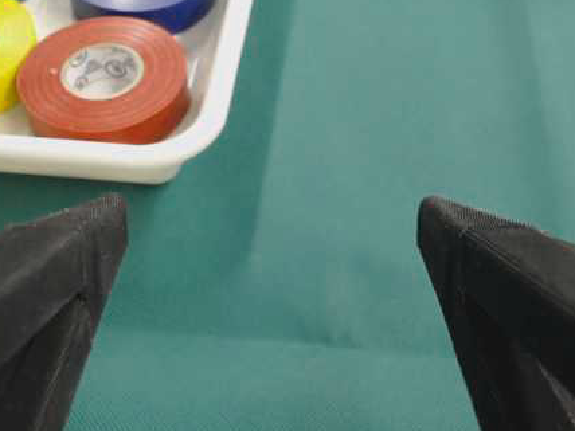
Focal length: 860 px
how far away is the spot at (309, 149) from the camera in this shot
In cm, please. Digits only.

37.0

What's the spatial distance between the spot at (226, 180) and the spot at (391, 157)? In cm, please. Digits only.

7.1

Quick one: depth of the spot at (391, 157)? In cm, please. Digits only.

36.8

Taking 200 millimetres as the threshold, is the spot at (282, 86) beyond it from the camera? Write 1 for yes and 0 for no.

1

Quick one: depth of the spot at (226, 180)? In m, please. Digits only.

0.359

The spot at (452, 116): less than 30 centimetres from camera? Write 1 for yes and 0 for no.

0

